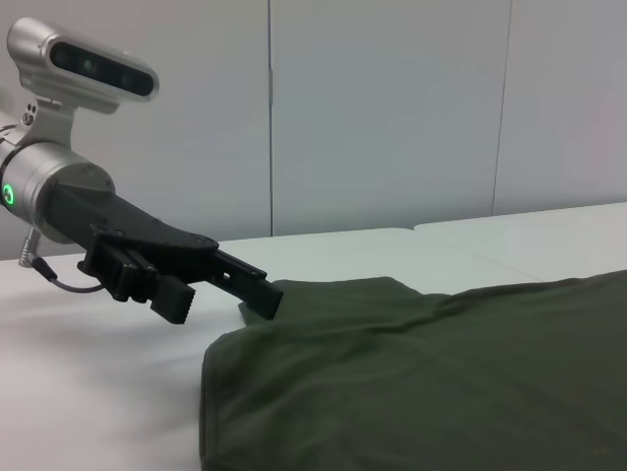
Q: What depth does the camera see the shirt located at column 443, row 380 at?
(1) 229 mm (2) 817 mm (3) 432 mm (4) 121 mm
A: 3
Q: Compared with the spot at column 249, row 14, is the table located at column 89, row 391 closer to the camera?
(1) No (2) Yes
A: 2
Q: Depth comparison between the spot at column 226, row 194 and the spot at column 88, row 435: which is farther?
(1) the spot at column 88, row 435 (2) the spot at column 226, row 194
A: 2
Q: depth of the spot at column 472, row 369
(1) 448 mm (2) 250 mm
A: 1
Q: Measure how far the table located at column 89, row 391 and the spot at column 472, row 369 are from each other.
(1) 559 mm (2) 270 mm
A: 2
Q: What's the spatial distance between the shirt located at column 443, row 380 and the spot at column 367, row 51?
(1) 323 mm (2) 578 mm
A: 2
